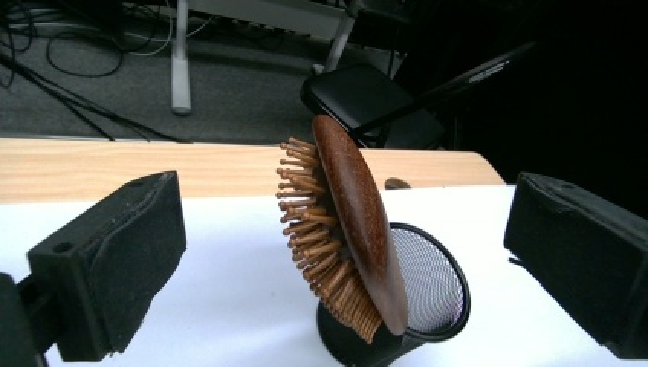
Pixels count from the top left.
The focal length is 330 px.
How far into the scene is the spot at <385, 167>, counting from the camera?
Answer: 50.4 centimeters
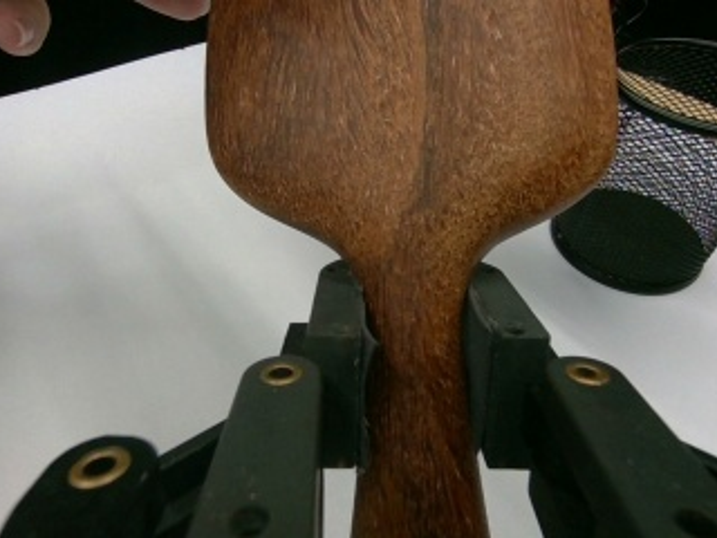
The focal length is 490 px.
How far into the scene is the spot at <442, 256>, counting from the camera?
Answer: 7.6 centimeters
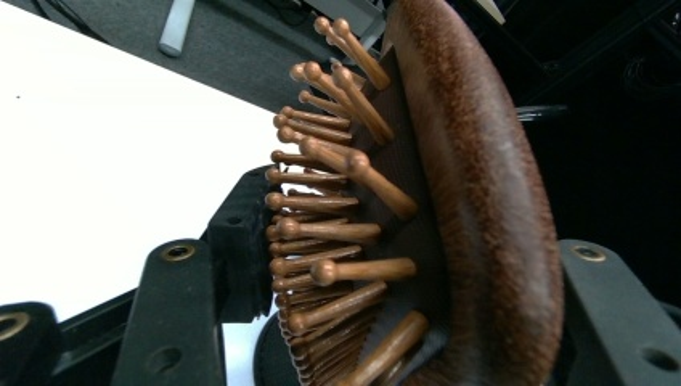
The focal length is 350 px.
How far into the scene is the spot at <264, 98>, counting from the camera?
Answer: 136.3 centimeters
